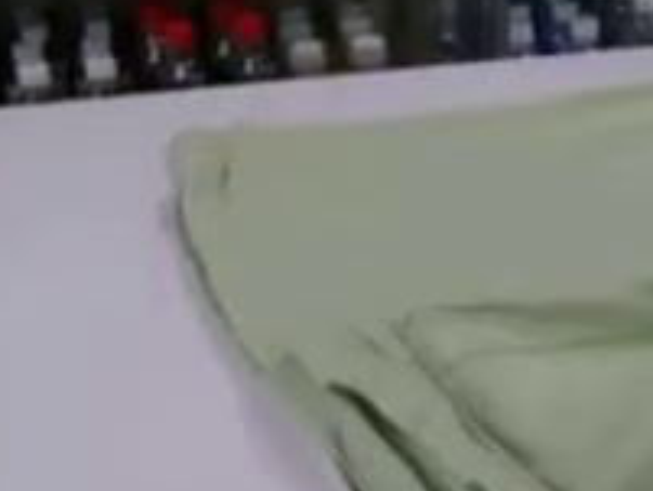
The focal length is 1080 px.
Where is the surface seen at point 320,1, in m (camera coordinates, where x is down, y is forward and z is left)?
(-0.303, 1.406, 0.001)

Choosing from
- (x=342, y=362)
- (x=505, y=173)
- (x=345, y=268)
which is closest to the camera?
(x=342, y=362)

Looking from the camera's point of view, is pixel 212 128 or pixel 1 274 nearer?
pixel 1 274

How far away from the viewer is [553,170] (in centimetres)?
42.3

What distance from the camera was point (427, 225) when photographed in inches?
15.35

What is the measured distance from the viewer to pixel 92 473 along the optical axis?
288mm

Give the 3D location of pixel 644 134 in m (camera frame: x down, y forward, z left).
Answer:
(-0.047, 0.448, -0.136)

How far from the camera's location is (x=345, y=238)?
383 mm

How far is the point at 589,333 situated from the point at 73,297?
0.168 meters

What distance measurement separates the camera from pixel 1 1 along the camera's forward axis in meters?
1.375

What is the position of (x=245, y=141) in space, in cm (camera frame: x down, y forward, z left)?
(-4.1, 45.0, 3.1)

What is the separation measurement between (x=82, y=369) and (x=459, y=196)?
15.4cm

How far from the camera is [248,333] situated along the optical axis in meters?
0.332

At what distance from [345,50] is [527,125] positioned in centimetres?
86.6

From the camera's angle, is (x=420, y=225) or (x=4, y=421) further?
(x=420, y=225)

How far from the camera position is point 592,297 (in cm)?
32.9

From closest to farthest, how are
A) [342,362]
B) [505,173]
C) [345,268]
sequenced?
1. [342,362]
2. [345,268]
3. [505,173]

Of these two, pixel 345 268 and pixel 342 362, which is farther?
pixel 345 268

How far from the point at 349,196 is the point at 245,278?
66mm

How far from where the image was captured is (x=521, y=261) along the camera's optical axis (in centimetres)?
36.4

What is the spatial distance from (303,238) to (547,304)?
0.095 m

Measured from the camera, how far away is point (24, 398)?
1.047 feet
